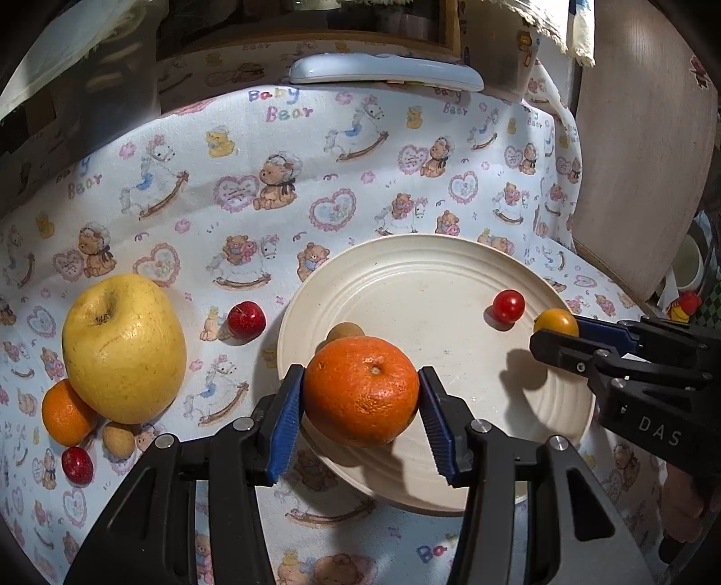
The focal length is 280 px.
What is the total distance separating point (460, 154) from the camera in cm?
20.8

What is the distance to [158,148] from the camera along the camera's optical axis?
0.343ft

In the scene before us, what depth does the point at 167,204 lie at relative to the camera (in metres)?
0.13

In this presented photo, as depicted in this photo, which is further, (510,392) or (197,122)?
(510,392)

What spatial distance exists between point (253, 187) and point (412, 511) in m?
0.19

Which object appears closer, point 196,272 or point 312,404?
point 312,404

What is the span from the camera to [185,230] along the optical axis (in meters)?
0.14

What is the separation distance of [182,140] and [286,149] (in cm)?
6.3

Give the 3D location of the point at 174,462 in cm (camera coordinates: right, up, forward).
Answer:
(-5.1, -4.5, 5.4)

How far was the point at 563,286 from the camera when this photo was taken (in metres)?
0.25

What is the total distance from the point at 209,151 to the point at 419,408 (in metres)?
0.17

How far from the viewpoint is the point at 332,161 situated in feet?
0.54

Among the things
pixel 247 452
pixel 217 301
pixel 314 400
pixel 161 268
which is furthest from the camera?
pixel 217 301

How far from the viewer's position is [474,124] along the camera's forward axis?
0.19m

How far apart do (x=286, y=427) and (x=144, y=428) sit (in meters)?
0.13

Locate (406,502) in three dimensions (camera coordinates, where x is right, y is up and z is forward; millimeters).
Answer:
(19, -80, 87)

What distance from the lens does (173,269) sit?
156 mm

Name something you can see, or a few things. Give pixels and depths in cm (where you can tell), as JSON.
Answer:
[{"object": "yellow apple", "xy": [123, 348], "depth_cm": 9.6}, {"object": "wooden panel", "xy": [644, 171]}, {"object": "longan", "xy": [117, 440]}, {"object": "white remote control", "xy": [383, 72], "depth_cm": 12.8}, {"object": "cream plate", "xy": [450, 269], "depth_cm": 21.2}, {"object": "large orange mandarin", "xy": [361, 390], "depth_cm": 9.5}]
